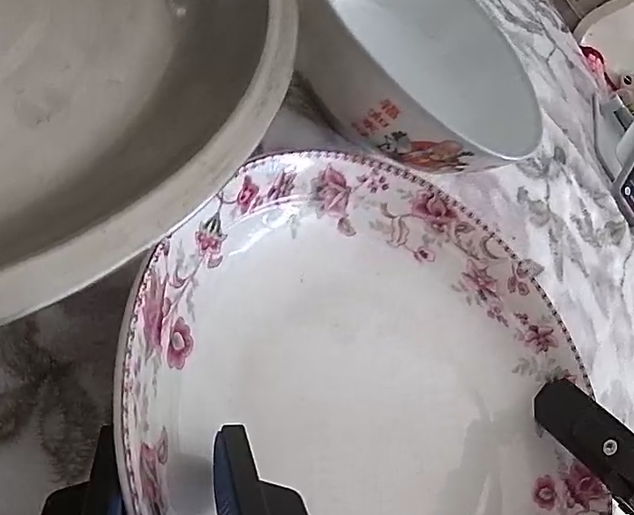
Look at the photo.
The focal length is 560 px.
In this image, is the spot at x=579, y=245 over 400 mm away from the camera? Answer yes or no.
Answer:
no
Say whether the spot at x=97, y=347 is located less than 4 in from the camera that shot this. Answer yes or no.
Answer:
no
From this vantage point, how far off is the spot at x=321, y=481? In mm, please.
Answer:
148 mm
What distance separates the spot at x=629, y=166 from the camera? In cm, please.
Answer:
36.1 cm
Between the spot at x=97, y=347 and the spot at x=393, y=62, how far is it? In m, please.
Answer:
0.163 m
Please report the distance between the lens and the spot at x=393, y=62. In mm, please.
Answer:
221 mm
